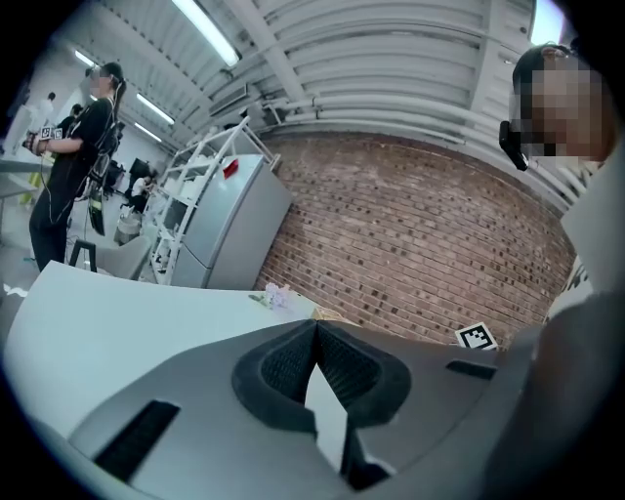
Which of the surface at (187, 183) and the surface at (229, 233) is the camera farther from? Answer: The surface at (187, 183)
Which of the surface at (414, 154) and the surface at (213, 141) is the camera farther from? Answer: The surface at (213, 141)
Which of the surface at (352, 250) and the surface at (331, 144) is the camera farther from? Answer: The surface at (331, 144)
I'd like the distance from the camera to the surface at (326, 228). Give it in meters. Round it. Answer: About 1.3 meters
Based on this photo, what's the distance between the surface at (187, 183) and the surface at (352, 250) in meters? Round it. Answer: About 2.0 meters
